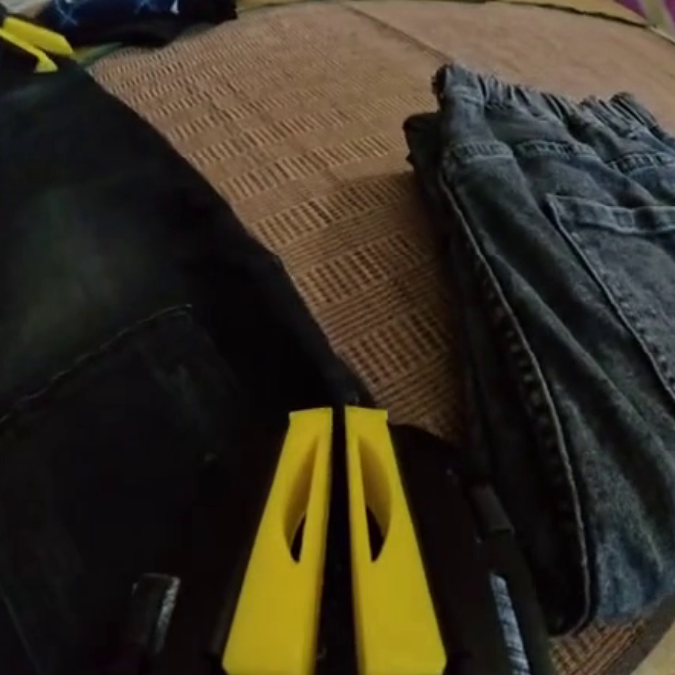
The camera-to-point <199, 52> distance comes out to 43 cm.
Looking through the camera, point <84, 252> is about 23 cm away.
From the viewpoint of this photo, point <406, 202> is 29 cm away.
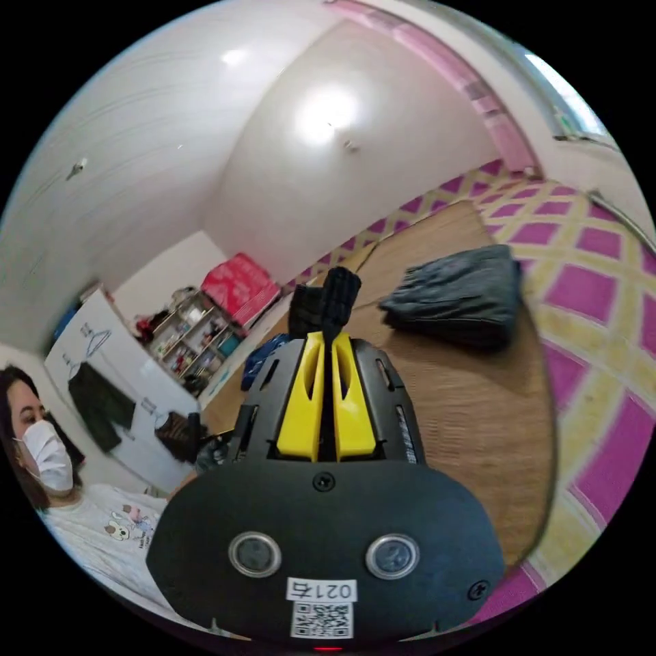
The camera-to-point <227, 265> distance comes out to 302 cm.
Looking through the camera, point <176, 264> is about 286 cm away.
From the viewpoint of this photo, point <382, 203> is 171 cm away.
